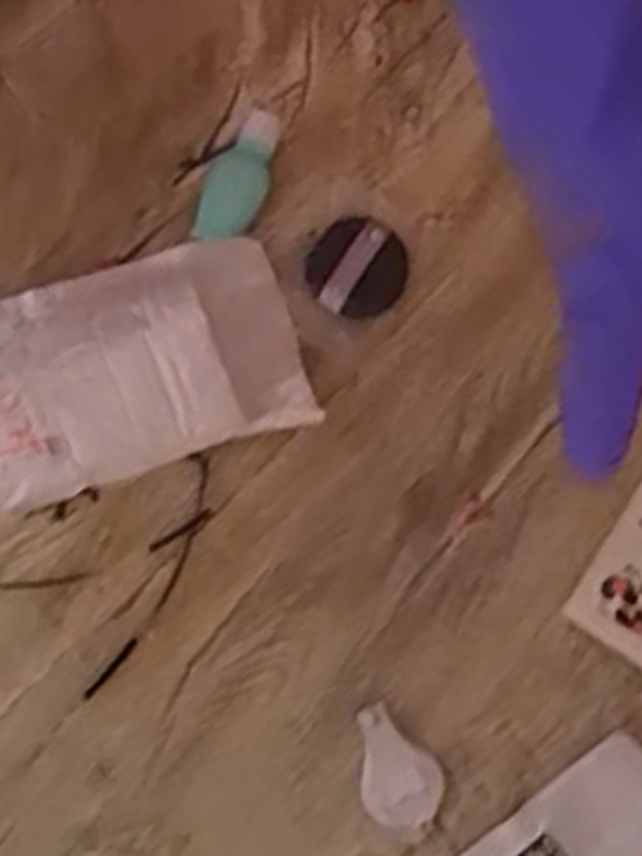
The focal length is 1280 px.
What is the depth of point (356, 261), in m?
0.658
